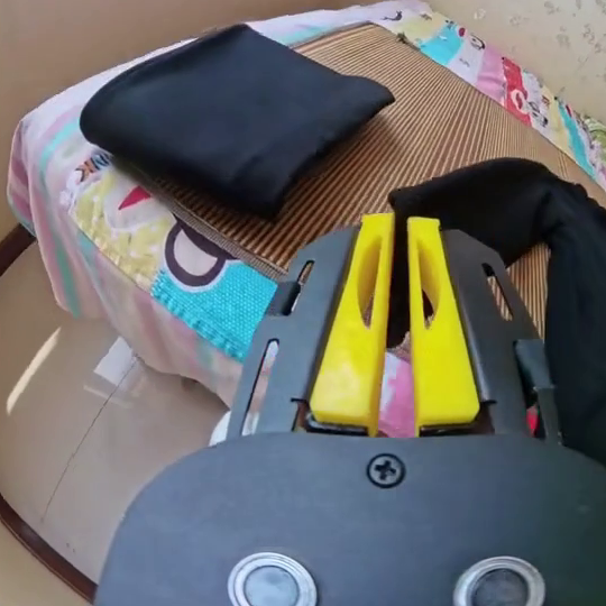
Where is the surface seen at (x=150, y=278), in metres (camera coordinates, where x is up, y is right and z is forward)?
(0.016, -0.147, 0.297)

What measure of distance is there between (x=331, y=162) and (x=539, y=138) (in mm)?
793

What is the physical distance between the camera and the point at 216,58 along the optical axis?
0.353 meters

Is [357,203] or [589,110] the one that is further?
[589,110]

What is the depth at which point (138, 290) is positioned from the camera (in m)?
0.300

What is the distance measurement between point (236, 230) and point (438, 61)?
937 millimetres

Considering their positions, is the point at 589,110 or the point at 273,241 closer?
the point at 273,241

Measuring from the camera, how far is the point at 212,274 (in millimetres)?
308

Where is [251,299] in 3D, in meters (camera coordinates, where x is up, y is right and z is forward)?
(0.003, -0.049, 0.308)

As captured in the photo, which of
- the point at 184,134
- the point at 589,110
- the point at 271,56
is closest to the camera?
the point at 184,134

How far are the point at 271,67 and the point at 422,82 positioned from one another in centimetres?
49.0

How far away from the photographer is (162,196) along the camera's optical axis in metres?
0.320

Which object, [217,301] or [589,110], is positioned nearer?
[217,301]

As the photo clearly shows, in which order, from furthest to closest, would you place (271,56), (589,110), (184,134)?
(589,110), (271,56), (184,134)

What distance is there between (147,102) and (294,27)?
0.548m

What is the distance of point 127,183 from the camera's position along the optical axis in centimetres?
31.4

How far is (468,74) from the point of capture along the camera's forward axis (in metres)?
0.757

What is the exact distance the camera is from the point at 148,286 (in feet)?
0.974

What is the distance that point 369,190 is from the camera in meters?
0.429

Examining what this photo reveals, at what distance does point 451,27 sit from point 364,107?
4.355 feet

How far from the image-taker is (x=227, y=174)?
0.280 metres

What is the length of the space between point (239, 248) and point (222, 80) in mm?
224

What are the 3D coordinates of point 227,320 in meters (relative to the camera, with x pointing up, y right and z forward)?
(-0.017, -0.070, 0.298)
